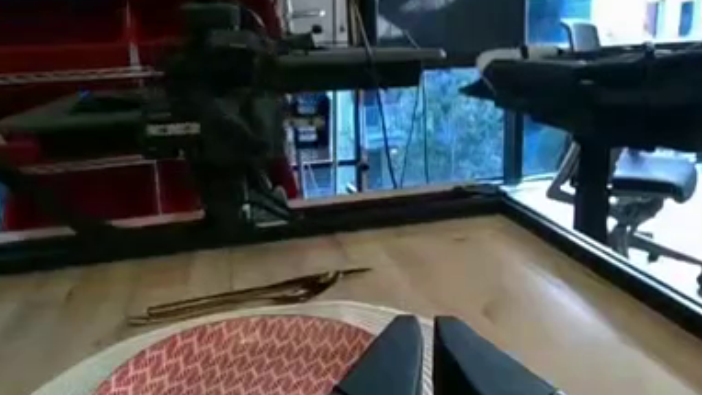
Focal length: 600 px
far object point <296, 37> vs point <142, 28> ... point <142, 28>
point <304, 203> range from camera ... 3 ft
range to point <519, 285> ... 2 ft
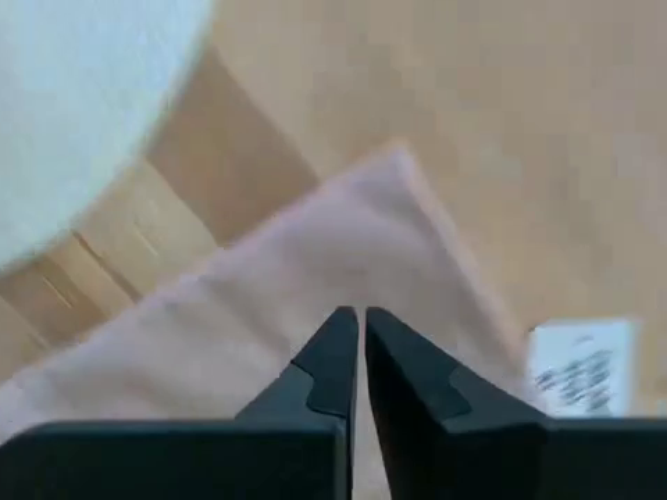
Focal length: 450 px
far object point <198, 382> vs point <160, 68> ... point <198, 382>
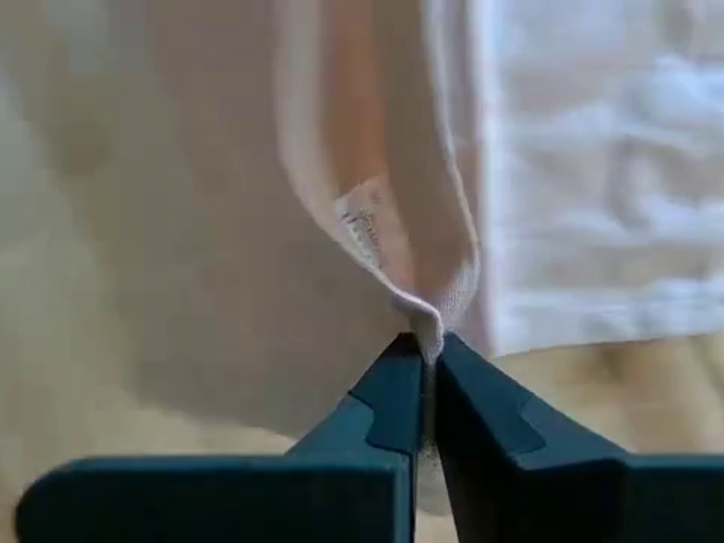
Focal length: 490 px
far object point <585, 444> vs point <516, 134> ... point <516, 134>
